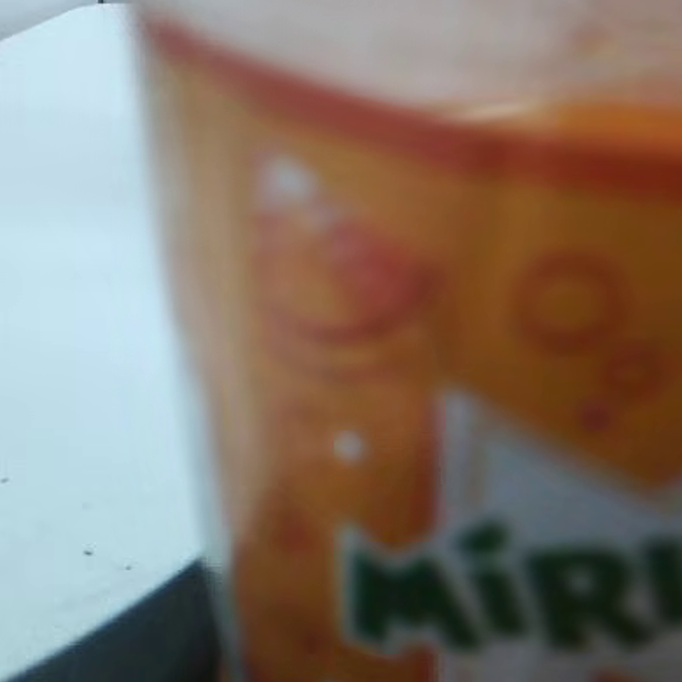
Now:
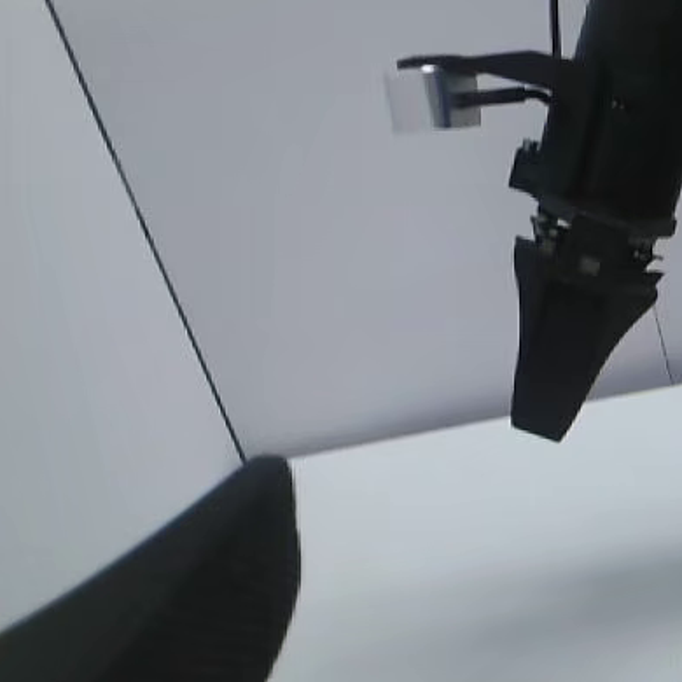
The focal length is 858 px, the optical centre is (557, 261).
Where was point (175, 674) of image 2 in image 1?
on the gripper
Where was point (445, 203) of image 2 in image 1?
out of view
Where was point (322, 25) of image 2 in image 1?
out of view
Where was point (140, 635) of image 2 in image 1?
on the gripper
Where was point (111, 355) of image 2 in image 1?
out of view
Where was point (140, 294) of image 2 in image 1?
out of view
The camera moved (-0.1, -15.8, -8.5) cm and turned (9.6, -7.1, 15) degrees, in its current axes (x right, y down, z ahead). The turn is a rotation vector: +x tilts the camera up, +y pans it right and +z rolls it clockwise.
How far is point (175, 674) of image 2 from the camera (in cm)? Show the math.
Match in image 1: it moves with the camera, so can't triangulate
Estimated depth ≈ 7.7 cm
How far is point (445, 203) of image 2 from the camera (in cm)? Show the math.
Match in image 1: out of view, so can't triangulate
Estimated depth ≈ 64.1 cm
